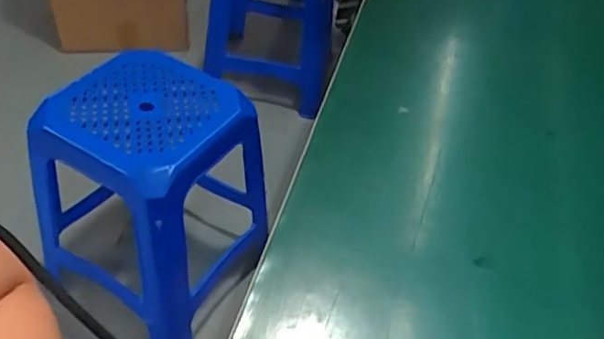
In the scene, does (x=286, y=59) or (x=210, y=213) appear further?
(x=286, y=59)

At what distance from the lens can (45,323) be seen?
300 mm

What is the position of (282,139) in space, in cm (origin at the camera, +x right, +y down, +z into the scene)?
(-4.9, -7.5, 141.5)

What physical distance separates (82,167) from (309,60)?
56.8 centimetres

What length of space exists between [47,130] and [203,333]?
0.43 metres

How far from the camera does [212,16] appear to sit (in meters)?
1.28

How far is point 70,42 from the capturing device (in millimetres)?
1309

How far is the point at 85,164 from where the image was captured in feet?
2.51

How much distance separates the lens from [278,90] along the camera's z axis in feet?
4.17

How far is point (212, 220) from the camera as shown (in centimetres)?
110.5

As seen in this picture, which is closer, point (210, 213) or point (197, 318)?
point (197, 318)

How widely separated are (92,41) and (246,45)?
343mm

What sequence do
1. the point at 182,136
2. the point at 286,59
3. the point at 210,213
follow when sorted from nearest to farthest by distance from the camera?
1. the point at 182,136
2. the point at 210,213
3. the point at 286,59

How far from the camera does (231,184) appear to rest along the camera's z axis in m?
1.01

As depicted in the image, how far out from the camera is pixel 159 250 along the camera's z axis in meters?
0.77

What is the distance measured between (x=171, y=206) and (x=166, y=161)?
59 mm

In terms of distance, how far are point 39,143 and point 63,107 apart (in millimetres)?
60

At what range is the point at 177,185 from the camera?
743 mm

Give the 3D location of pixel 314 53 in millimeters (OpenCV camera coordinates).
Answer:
(25, -240, 1173)

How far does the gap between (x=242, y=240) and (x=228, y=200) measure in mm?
99

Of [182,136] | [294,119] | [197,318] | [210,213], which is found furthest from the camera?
[294,119]

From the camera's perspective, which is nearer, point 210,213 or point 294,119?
point 210,213

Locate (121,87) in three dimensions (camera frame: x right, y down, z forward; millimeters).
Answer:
(-260, -118, 820)
